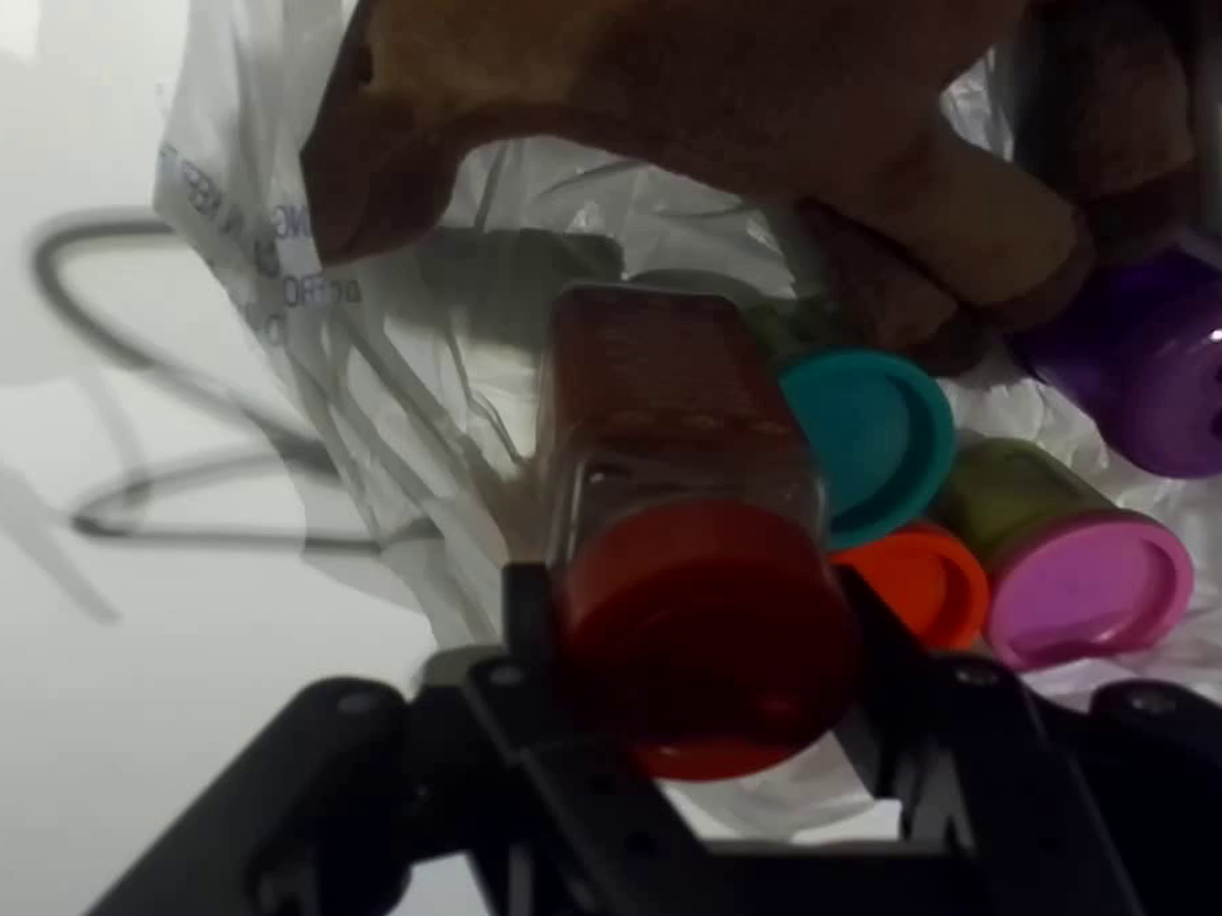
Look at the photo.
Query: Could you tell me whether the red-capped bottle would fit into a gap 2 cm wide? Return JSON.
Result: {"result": false}
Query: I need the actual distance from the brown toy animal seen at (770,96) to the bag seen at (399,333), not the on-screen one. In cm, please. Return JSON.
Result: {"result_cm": 9.9}
